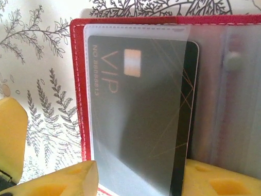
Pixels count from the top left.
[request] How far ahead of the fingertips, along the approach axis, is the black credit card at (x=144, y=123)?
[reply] 1.0 cm.
